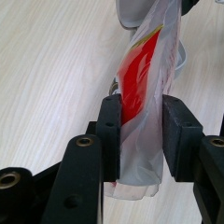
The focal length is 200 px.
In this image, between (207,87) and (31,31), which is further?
(31,31)

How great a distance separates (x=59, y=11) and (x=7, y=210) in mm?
463

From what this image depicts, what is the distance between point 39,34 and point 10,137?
8.47 inches

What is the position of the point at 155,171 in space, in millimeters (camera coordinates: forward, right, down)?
(106, 23, 31)

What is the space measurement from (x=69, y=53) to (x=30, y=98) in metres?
0.114

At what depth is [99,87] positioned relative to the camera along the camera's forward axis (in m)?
0.380

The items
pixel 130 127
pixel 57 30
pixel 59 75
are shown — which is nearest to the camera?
pixel 130 127

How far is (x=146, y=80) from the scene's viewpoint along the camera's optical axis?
0.107m

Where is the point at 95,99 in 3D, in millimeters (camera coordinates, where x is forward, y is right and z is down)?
(373, -29, -23)

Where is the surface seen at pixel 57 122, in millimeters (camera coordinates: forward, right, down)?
(365, -95, 19)

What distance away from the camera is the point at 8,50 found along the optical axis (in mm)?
419

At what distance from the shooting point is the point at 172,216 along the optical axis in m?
0.305

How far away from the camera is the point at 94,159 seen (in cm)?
6.8

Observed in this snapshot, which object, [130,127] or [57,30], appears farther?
[57,30]

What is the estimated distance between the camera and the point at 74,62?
0.400 m

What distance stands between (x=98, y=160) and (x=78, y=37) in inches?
15.43

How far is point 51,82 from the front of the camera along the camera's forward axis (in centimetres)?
39.0

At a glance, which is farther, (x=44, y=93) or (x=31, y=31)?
(x=31, y=31)

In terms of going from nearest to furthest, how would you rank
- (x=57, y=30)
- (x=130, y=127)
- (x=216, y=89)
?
(x=130, y=127) → (x=216, y=89) → (x=57, y=30)

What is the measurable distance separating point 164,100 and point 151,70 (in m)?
0.018

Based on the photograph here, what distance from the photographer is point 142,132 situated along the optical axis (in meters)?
0.100

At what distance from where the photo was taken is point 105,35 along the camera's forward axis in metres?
0.413

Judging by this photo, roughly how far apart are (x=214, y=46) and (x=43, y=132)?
0.364m
